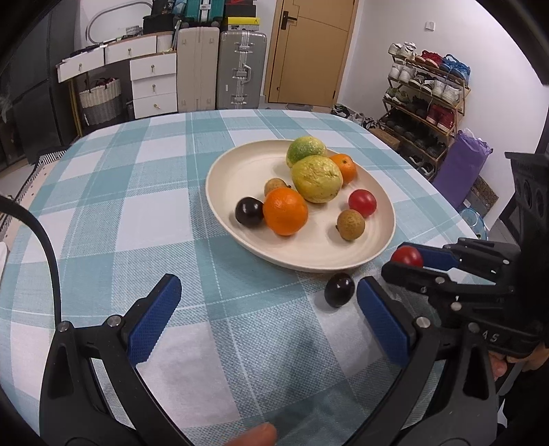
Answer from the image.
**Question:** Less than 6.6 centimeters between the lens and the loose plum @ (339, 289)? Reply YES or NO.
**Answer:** NO.

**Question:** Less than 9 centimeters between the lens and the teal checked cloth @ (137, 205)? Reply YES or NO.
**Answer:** NO.

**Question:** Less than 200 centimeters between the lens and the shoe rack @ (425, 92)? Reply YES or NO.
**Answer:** YES.

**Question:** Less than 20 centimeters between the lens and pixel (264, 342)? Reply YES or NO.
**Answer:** YES.

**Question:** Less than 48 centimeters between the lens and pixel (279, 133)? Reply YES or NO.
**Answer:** YES.

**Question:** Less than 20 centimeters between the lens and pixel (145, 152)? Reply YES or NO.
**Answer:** NO.

